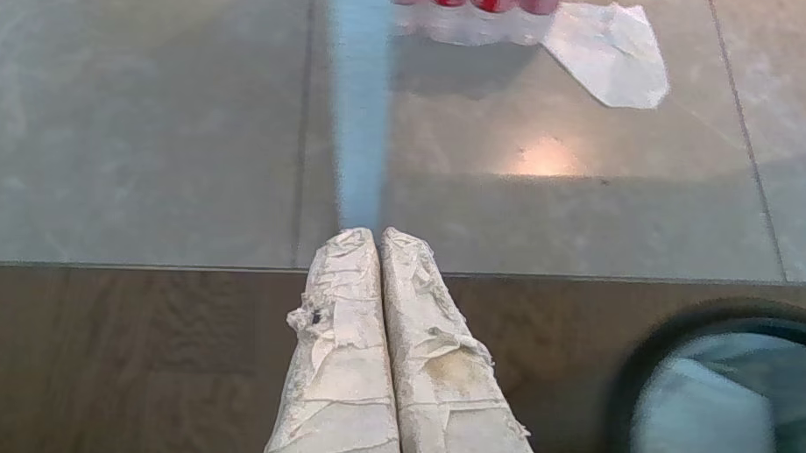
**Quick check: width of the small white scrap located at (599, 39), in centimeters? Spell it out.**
Sixteen centimetres

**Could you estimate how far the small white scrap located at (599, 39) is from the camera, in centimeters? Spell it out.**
Eighty-four centimetres

